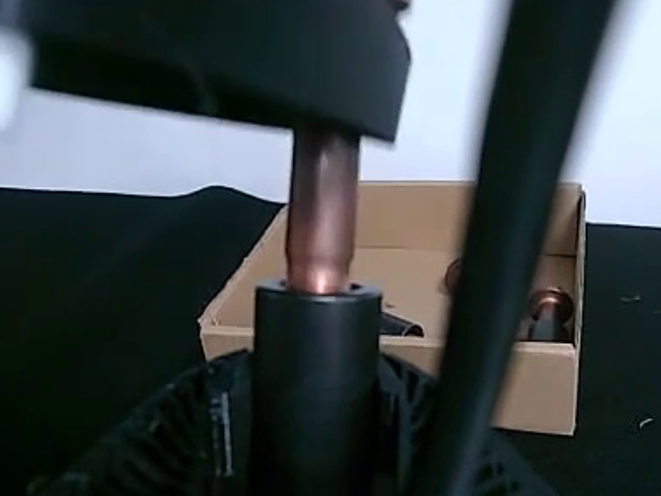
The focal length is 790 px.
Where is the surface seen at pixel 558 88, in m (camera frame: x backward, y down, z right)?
(-0.061, -0.012, 0.018)

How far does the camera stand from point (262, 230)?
1.647ft

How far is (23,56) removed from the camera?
0.062 meters

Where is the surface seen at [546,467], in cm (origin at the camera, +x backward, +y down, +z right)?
(-29.3, 8.2, 8.1)

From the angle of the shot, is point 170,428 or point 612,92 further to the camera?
point 612,92

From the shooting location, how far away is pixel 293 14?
3.13 inches

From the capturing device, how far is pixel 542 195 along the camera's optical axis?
6.6 cm

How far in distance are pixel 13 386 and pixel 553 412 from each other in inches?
9.88

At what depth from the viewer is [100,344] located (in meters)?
0.406

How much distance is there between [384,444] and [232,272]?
1.137 feet

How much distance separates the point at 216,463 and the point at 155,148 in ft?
1.537

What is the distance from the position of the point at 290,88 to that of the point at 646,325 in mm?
326

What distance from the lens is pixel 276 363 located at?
0.113 m

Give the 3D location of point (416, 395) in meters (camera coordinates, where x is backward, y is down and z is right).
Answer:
(-0.114, 0.021, 0.012)

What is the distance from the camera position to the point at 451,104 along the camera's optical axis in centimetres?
46.2

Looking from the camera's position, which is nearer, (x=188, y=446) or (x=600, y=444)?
(x=188, y=446)

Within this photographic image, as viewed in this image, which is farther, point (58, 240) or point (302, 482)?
point (58, 240)

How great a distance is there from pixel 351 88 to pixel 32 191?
0.569 meters

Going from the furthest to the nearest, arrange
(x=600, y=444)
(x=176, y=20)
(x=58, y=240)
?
(x=58, y=240) → (x=600, y=444) → (x=176, y=20)

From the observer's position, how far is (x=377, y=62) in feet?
0.327

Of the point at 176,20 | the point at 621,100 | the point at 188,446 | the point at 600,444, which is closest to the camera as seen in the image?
the point at 176,20

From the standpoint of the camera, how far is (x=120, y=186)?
1.903ft

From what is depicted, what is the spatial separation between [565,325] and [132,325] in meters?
0.220
